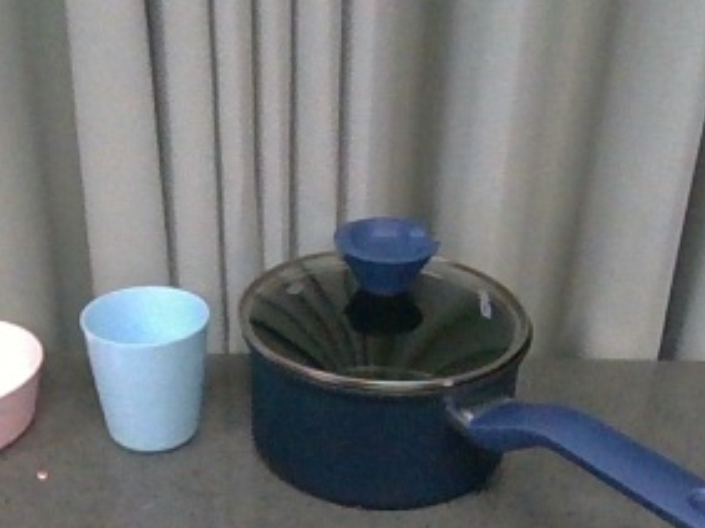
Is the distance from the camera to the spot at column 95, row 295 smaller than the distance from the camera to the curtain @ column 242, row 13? No
